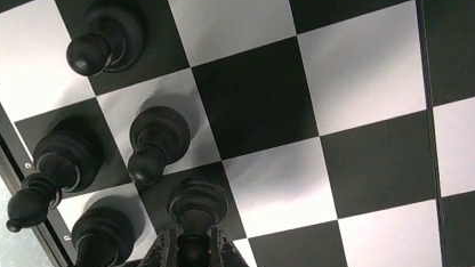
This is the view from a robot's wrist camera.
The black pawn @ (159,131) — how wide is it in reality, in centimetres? Roughly 1.9 centimetres.
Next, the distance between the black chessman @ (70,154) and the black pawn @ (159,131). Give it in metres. Around 0.033 metres, point to point.
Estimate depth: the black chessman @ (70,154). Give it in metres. I'd say 0.156 metres.
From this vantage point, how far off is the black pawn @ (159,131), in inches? It's roughly 5.9 inches from the lens.
